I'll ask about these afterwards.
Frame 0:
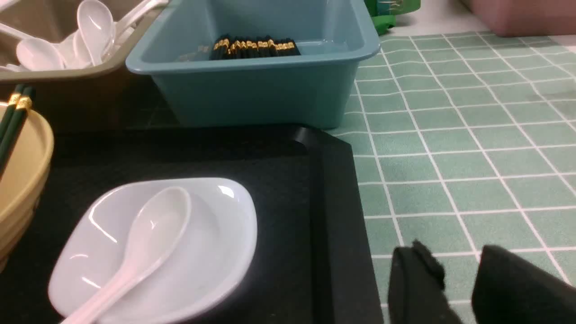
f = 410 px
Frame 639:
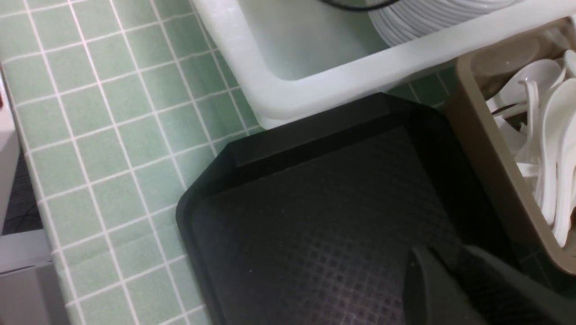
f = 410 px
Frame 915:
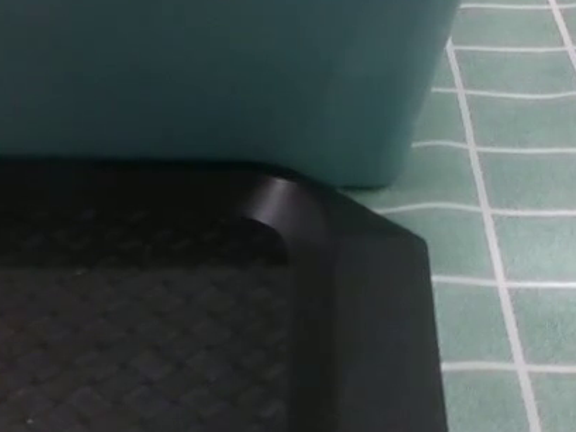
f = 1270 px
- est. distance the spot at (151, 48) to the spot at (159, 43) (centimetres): 0.4
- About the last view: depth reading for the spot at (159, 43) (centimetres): 38.4
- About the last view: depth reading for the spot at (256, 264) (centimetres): 38.0
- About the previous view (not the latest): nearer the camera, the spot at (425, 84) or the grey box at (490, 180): grey box at (490, 180)
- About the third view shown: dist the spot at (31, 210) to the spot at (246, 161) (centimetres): 7.2
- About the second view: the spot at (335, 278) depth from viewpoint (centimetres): 39.6
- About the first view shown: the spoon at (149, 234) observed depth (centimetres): 29.2
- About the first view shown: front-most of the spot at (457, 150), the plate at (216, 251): plate at (216, 251)
